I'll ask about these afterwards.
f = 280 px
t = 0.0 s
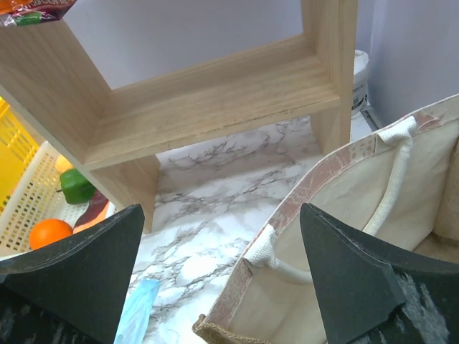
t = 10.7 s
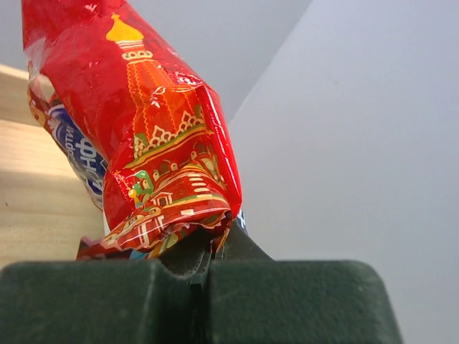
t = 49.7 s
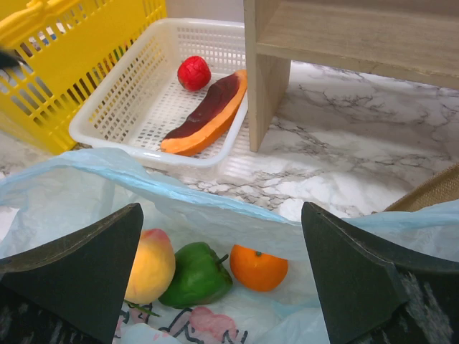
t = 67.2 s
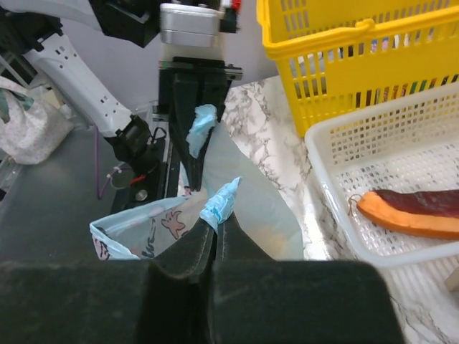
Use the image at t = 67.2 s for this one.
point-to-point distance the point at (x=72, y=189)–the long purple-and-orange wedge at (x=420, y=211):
775 mm.
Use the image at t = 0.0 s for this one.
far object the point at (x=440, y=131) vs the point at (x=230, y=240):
The point at (x=230, y=240).
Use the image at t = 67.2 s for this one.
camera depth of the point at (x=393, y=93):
509 mm.
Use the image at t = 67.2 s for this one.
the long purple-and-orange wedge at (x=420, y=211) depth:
425 mm.
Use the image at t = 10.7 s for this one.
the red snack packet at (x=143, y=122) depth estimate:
102 mm.
